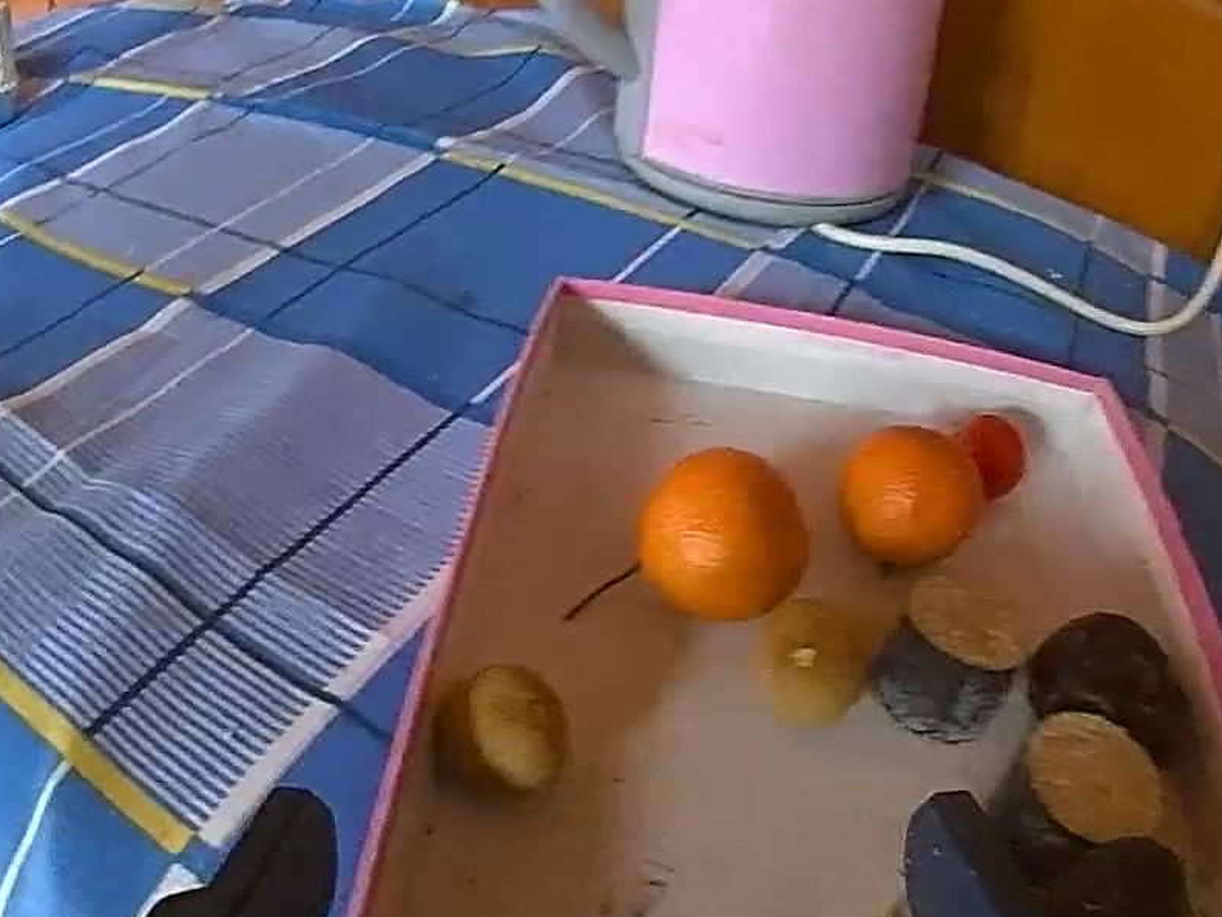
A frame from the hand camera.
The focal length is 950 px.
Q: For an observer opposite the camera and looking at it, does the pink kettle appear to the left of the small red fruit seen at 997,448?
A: no
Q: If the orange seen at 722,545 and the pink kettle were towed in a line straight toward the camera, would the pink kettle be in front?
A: no
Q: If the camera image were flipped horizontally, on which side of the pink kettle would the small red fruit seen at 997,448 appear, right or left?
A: left
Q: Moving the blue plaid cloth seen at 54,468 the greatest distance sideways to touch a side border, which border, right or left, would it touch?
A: right
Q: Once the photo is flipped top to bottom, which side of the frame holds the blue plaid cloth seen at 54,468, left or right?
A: left
